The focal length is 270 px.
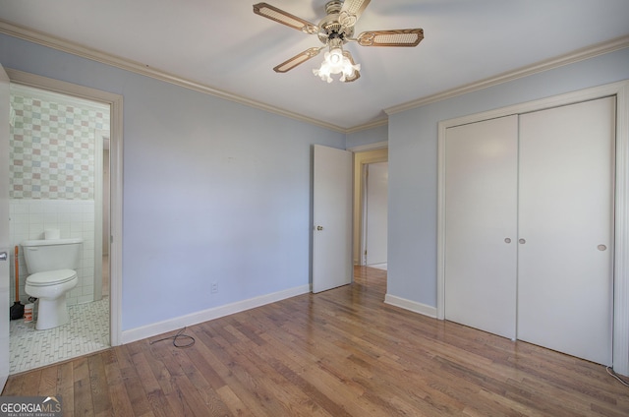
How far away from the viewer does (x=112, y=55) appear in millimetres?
2203

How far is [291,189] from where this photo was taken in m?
3.59

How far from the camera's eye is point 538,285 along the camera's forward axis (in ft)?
7.66

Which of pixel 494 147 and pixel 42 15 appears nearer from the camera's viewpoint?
pixel 42 15

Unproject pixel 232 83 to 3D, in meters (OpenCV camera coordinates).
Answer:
(-0.82, -1.25, 2.69)

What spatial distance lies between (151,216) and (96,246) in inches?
59.9

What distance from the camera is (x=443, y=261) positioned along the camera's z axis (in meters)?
2.88

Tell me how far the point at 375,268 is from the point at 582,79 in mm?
3948

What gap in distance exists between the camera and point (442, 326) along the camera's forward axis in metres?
2.74

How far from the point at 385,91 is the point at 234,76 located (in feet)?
5.03

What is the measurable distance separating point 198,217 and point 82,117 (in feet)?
6.68

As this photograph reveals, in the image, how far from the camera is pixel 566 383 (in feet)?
6.10

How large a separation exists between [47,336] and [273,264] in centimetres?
216

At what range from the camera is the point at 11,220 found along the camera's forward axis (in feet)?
9.45

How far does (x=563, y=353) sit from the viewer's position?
221 cm

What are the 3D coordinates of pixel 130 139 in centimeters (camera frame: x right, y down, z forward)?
(-160, -60, 234)

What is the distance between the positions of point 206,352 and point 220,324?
20.9 inches

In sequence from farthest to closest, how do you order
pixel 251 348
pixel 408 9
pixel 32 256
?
pixel 32 256, pixel 251 348, pixel 408 9

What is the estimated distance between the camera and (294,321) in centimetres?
282

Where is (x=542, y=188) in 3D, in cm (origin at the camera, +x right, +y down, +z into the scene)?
(196, -17, 231)

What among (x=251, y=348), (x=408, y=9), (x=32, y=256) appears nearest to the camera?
(x=408, y=9)

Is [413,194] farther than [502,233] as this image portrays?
Yes

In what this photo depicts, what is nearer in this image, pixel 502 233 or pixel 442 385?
pixel 442 385
